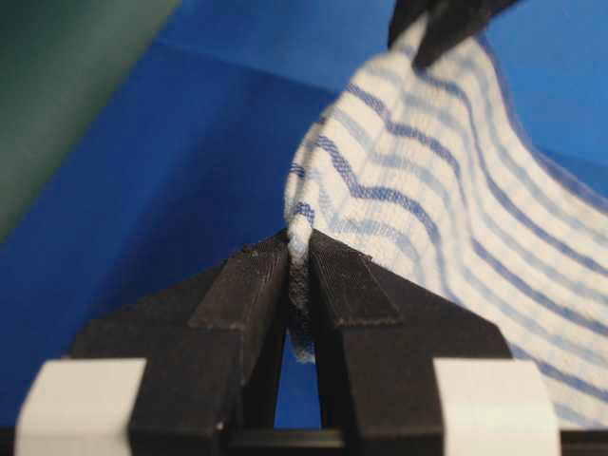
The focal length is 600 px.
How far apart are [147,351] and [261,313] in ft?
0.085

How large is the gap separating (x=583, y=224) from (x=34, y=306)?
0.866ft

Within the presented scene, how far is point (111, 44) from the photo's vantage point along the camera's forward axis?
356 mm

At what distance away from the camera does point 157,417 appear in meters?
0.067

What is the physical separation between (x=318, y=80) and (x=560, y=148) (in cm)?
13.1

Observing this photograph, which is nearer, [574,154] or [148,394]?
[148,394]

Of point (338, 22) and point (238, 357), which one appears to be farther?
point (338, 22)

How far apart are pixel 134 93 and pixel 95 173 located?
55 millimetres

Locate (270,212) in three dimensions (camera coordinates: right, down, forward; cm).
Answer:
(-1.2, -0.6, 30.1)

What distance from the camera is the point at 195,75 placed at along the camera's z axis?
34.9 cm

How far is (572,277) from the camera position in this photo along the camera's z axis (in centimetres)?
27.0

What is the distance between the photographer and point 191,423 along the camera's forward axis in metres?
0.067

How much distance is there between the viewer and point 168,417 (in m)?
0.068

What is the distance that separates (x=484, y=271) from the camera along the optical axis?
0.268m

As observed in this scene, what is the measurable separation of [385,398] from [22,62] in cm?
33.5

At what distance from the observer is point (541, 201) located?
0.283 meters

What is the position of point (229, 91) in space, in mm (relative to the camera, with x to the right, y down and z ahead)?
(-36, -75, 340)

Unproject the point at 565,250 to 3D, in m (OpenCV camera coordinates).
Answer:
(0.124, 0.012, 0.275)

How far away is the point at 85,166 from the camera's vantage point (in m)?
0.329

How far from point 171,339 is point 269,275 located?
3.1cm

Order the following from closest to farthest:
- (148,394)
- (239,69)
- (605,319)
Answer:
(148,394) < (605,319) < (239,69)

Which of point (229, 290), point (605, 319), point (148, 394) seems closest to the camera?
point (148, 394)
